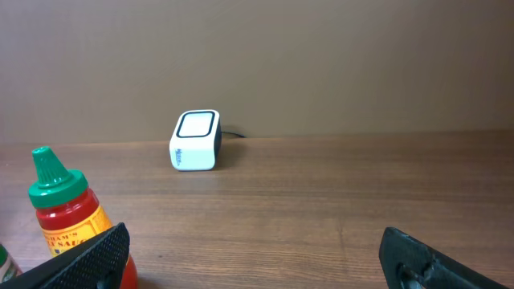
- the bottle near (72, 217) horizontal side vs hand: left
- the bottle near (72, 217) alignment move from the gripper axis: 15 cm left / 7 cm down
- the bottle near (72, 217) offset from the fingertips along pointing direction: 9 cm
